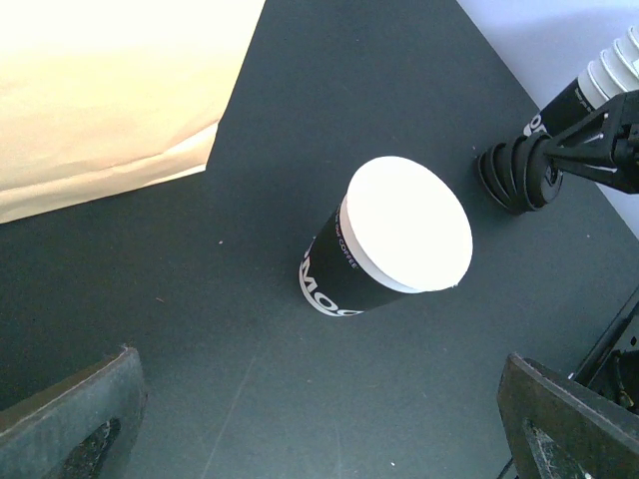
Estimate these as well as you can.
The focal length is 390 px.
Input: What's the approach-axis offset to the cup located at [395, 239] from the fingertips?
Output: 13 cm ahead.
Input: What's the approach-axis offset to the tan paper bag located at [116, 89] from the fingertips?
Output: 11 cm ahead.
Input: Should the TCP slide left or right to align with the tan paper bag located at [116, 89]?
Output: Left, no doubt.
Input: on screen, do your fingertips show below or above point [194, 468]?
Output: The fingertips appear above point [194, 468] in the photo.
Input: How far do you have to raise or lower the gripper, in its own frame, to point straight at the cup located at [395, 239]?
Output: Go 2 cm down.
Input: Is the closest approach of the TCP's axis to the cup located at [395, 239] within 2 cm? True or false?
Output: False
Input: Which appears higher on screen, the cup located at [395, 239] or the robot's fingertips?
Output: The cup located at [395, 239] is higher in the photo.
